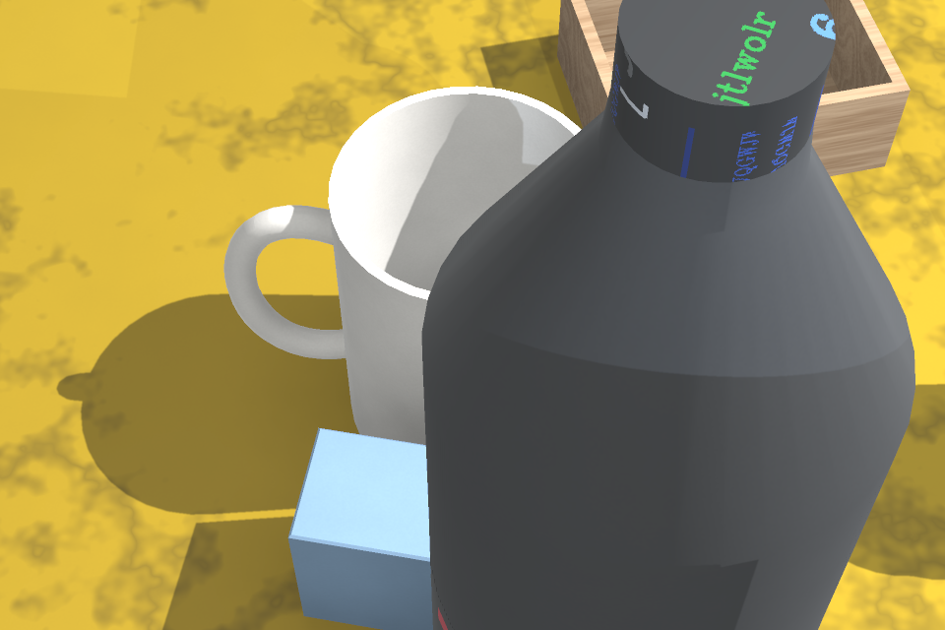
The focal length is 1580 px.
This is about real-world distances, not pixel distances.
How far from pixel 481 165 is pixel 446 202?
0.070 ft

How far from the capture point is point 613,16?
62.5 cm

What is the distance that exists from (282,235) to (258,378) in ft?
0.30

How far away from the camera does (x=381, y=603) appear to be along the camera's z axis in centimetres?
48.4

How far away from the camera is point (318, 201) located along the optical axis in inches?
23.61

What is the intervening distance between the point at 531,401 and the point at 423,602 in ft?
0.77

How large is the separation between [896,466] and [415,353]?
0.18m

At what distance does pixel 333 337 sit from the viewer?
1.729 ft

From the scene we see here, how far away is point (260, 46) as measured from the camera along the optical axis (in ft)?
2.12

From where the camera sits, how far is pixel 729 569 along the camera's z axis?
26.1cm

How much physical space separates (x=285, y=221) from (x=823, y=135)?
0.723ft

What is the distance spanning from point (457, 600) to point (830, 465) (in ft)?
0.31

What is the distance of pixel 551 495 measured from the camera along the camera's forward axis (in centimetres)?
25.9

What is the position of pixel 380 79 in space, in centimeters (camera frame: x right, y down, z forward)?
(-3.7, -9.5, 63.6)

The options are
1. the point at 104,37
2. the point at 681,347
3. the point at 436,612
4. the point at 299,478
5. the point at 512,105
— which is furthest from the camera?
the point at 104,37

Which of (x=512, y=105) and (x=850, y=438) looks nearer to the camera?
(x=850, y=438)

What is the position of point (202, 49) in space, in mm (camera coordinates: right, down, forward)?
(-110, -108, 645)

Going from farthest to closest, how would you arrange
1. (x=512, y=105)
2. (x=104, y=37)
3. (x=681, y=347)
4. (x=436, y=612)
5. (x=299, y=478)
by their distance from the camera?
1. (x=104, y=37)
2. (x=299, y=478)
3. (x=512, y=105)
4. (x=436, y=612)
5. (x=681, y=347)

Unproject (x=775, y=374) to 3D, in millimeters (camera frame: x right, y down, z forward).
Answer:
(47, 9, 245)

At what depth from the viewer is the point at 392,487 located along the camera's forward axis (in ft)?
1.53

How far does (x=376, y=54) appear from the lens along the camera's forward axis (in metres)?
0.64

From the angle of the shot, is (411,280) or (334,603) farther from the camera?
(411,280)
